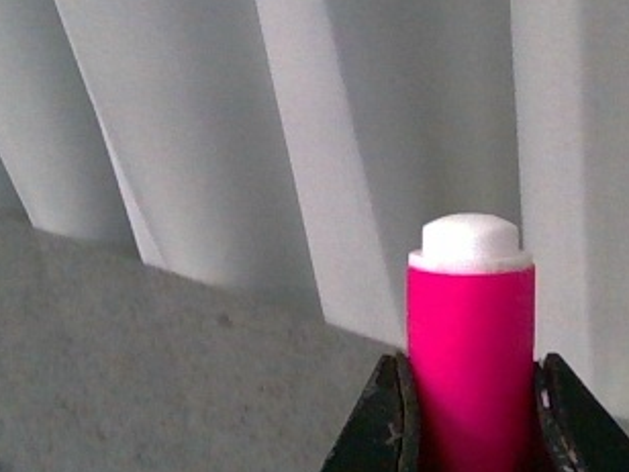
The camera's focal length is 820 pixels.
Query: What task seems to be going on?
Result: Holding a pink cylindrical object
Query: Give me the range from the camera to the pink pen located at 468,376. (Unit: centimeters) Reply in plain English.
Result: The pink pen located at 468,376 sits about 8.9 centimeters away.
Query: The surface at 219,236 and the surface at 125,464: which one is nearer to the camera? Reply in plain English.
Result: Closer: the surface at 125,464
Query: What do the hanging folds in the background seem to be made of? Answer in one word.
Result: Fabric
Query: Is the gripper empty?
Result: No, the gripper has an object between its fingers.
